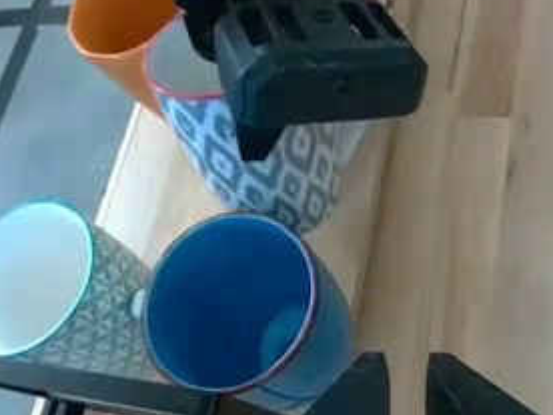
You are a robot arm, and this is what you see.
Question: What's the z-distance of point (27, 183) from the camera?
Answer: 1.850 metres

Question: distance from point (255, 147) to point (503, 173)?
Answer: 0.213 metres

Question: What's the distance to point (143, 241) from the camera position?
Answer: 0.456 metres

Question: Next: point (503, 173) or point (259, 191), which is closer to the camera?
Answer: Point (259, 191)

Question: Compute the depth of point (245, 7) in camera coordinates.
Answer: 0.186 metres

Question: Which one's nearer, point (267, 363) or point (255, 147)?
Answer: Point (255, 147)

